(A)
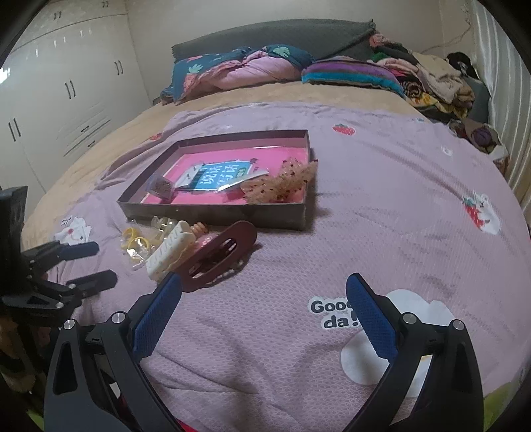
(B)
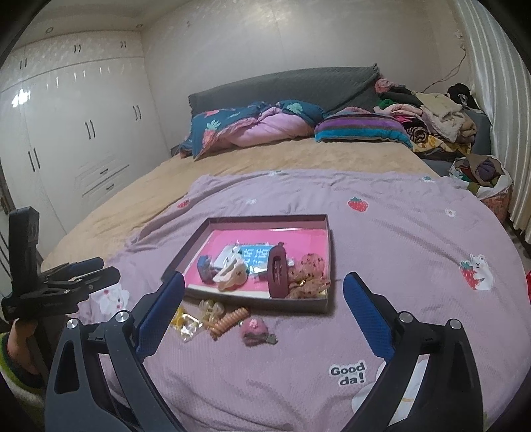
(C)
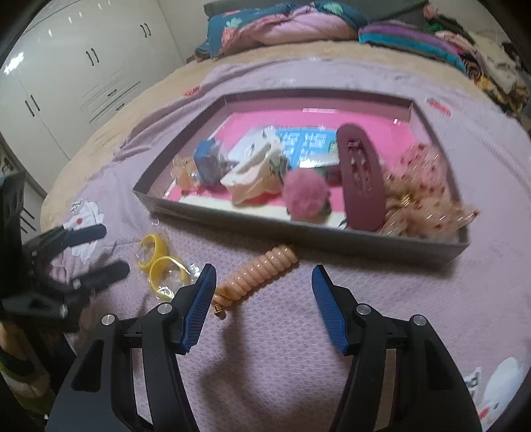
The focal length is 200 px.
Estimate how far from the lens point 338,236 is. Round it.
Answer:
About 0.12 m.
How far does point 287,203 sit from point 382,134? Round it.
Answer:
About 0.17 m.
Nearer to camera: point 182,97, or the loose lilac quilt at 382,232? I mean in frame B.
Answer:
The loose lilac quilt at 382,232.
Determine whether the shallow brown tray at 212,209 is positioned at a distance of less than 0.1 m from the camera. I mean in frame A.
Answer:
No.
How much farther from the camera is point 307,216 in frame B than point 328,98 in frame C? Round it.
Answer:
0.21 m.
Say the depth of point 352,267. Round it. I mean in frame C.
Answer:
About 0.13 m.
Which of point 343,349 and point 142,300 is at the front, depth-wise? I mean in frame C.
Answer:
Point 343,349.
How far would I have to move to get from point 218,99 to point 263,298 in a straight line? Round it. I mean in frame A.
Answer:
About 1.11 m.
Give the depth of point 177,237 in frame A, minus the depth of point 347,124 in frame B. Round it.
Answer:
-0.87 m.
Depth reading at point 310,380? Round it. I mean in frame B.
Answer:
About 0.19 m.
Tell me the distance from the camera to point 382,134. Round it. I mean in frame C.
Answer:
About 0.21 m.
